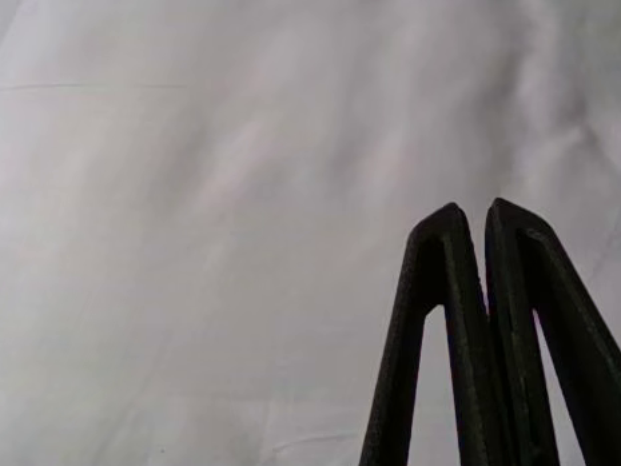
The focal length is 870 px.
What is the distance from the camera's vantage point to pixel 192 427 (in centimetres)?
28.6

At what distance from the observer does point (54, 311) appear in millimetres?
316

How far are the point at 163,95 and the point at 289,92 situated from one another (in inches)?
2.12

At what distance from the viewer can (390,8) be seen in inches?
16.65

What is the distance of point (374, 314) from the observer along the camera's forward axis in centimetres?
31.0

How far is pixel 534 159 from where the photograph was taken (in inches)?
14.04

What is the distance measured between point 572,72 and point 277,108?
0.450ft

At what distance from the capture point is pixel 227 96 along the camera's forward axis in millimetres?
382

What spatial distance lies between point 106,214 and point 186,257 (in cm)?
3.9

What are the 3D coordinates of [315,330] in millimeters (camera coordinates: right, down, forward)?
(2, 35, 307)

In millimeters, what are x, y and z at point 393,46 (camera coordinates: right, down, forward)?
(39, -87, 404)

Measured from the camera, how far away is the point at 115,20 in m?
0.42

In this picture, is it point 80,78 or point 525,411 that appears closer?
point 525,411

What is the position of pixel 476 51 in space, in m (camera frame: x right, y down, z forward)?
(0.078, -0.085, 0.401)

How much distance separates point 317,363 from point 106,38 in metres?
0.20

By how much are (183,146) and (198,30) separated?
76 millimetres

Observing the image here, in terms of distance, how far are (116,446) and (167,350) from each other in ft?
0.12

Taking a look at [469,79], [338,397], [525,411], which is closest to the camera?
[525,411]

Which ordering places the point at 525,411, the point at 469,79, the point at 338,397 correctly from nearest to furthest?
1. the point at 525,411
2. the point at 338,397
3. the point at 469,79

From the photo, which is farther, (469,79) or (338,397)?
(469,79)

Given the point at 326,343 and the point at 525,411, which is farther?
the point at 326,343

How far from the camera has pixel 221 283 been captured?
321 mm

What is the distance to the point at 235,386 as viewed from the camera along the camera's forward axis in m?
0.29
